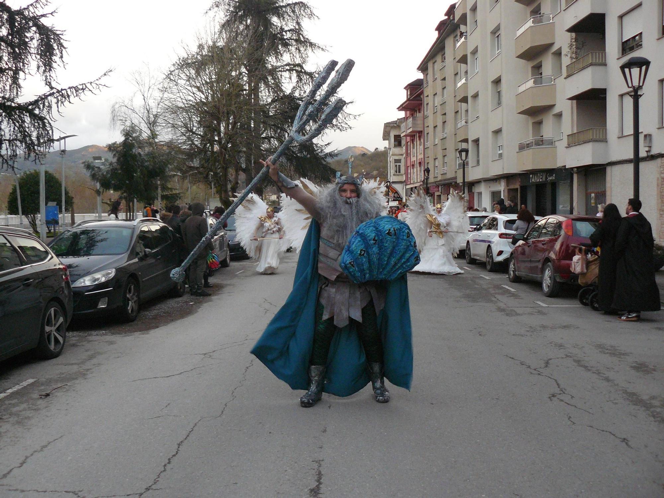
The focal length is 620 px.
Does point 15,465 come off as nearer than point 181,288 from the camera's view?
Yes

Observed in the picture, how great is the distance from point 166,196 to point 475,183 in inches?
773

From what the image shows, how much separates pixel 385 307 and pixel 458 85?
4055 centimetres

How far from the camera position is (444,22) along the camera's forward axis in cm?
5009

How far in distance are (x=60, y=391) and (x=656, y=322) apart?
8.04m

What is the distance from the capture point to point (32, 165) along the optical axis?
14.7 m

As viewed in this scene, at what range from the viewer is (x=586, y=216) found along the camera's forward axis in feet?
36.9

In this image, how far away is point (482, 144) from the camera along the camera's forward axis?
3688 cm

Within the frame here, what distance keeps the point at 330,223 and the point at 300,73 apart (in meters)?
29.5

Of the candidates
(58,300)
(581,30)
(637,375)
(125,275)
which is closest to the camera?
(637,375)

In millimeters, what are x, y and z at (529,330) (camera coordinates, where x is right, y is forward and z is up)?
(2677, 8445, -1101)

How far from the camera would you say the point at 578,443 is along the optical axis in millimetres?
4121

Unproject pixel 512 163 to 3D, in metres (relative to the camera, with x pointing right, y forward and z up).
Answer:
(9.34, 32.16, 4.43)

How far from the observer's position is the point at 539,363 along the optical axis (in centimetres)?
648

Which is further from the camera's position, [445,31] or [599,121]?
[445,31]

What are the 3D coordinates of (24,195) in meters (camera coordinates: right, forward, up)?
(-21.46, 43.44, 3.76)

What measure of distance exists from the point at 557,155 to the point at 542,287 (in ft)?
58.7

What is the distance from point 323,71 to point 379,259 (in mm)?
1535

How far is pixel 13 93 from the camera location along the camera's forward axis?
14.0 metres

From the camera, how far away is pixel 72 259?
924cm

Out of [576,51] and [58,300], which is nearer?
[58,300]

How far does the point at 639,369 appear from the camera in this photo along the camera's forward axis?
247 inches

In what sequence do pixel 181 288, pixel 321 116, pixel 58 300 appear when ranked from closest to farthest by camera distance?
pixel 321 116, pixel 58 300, pixel 181 288
